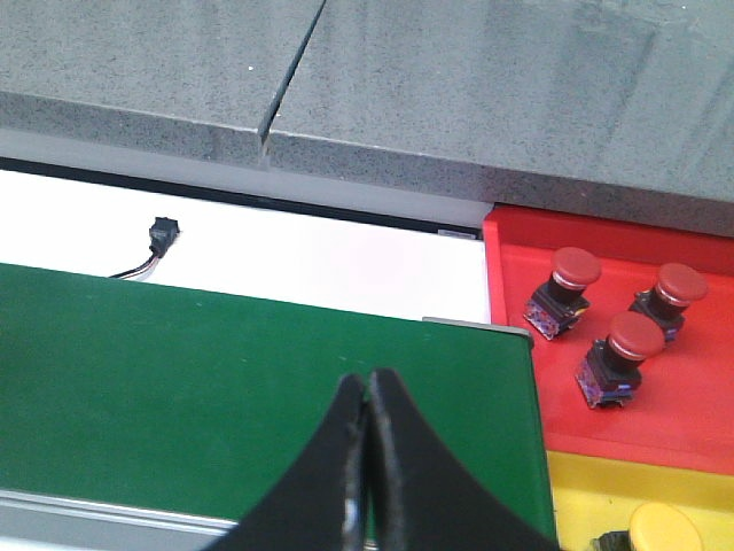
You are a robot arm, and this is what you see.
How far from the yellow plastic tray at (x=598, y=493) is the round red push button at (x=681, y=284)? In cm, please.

Roughly 16.9 centimeters.

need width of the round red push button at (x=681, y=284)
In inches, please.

That'd be about 1.4 inches.

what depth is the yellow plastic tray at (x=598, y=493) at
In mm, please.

Looks like 386 millimeters.

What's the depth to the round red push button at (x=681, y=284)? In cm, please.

Around 43.3 centimeters.

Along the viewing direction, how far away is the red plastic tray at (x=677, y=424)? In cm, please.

Roughly 43.1 centimeters.

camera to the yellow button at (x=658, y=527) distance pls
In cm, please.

The camera is 29.8 centimeters from the yellow button at (x=658, y=527).

